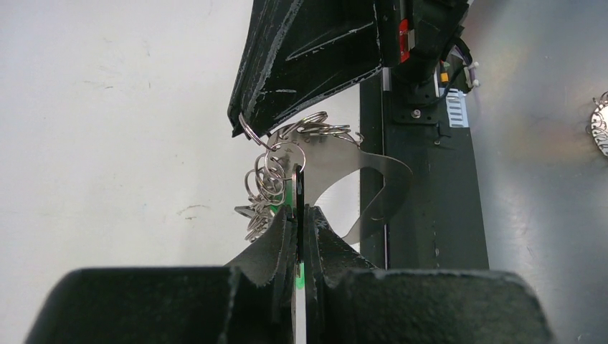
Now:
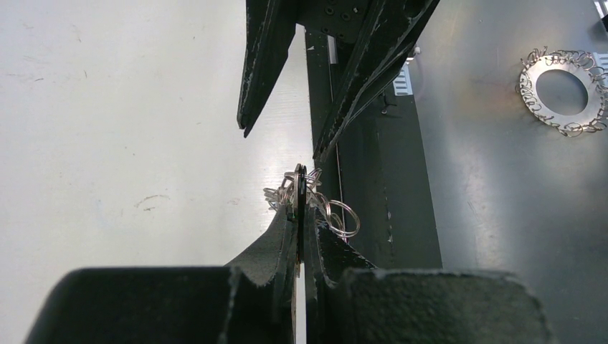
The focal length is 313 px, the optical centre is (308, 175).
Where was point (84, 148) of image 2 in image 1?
[138, 153]
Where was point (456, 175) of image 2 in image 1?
[514, 217]
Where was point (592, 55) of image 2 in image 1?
out of view
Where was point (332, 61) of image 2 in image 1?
[385, 88]
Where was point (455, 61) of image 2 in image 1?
[517, 97]
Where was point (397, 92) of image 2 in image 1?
[452, 124]
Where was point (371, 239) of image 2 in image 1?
hidden
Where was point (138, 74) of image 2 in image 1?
[196, 87]
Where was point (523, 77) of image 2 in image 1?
[595, 117]
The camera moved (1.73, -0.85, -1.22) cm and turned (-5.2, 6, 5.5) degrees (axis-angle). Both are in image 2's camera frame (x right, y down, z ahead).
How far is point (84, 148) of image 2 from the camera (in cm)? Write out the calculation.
Match in image 1: (138, 153)
Lens distortion: small
Corrected for the turn = (138, 153) rotated by (5.2, -6, -5.5) degrees = (88, 141)
Parallax in y = 141 - 148 = -7 px, too small to triangulate
Estimated depth: about 44.0 cm
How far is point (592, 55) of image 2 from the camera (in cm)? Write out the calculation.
Match in image 1: out of view, so can't triangulate
Estimated depth: about 51.6 cm
